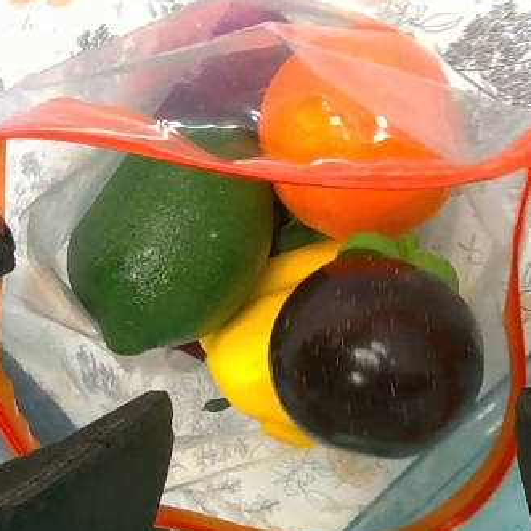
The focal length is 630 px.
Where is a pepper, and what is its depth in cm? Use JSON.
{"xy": [236, 347], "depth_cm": 22.1}
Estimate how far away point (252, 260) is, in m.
0.211
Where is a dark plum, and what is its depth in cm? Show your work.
Location: (374, 342)
Edge pixels: (274, 325), (478, 386)
Span in pixels = √((478 - 274)² + (386 - 325)²) = 213 px
Actual span ≈ 6.3 cm
Depth = focal length · actual span / span in pixels = 630 · 6.3 / 213 = 18.6 cm
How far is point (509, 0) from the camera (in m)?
0.285
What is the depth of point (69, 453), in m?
0.103
